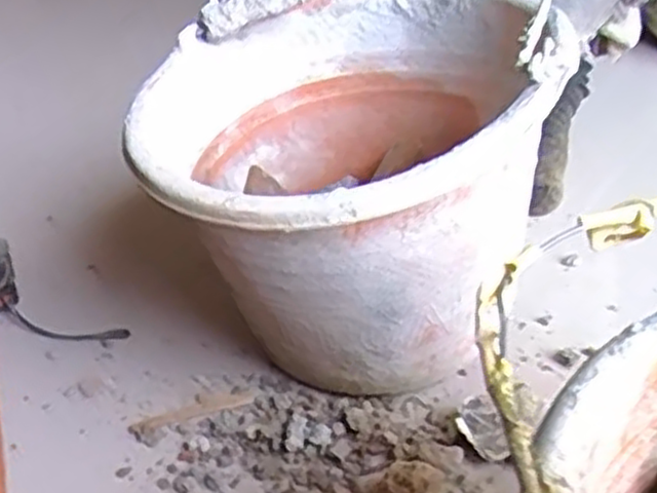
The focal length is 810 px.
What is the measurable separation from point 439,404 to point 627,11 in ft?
1.399

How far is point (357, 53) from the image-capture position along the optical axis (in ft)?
2.035

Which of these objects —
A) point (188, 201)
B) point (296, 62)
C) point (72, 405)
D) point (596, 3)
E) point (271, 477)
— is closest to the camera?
point (188, 201)

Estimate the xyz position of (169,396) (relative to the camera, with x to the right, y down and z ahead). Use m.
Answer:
(-0.109, 0.103, 0.550)

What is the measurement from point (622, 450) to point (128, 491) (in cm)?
30.7

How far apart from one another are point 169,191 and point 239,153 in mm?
184

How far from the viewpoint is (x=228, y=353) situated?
58.8cm

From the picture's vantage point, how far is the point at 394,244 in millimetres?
422

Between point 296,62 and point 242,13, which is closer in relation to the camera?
point 242,13

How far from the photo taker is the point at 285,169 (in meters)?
0.633

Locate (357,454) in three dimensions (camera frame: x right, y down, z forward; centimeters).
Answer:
(1.8, 12.9, 50.2)

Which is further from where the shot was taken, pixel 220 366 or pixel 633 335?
pixel 220 366

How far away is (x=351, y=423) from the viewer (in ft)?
1.686

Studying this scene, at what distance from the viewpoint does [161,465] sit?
504 millimetres

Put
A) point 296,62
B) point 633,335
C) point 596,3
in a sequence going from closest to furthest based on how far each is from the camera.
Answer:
point 633,335 < point 296,62 < point 596,3

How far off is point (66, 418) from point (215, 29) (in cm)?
28.0

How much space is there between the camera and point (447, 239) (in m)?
0.439

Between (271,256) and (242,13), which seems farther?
(242,13)

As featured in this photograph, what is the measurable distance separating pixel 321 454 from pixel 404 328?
0.100 m

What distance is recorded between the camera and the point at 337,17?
60.8cm

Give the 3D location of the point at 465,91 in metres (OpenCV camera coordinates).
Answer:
(0.101, -0.114, 0.603)

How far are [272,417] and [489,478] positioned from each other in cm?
14.1

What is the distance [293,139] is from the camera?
63.4 cm
